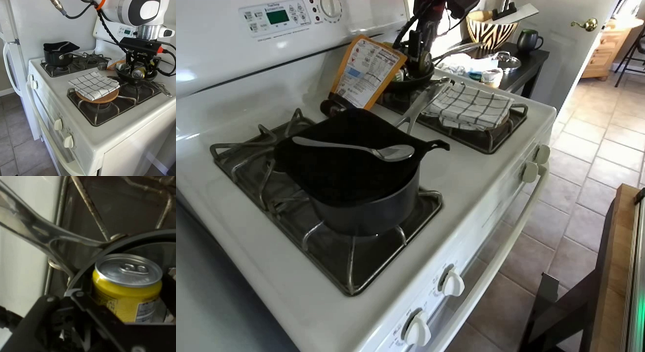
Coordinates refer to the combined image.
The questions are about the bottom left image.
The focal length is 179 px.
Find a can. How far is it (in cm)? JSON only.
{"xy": [125, 305], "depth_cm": 13.0}
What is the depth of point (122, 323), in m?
0.087
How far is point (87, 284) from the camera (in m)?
0.139
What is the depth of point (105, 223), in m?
0.224
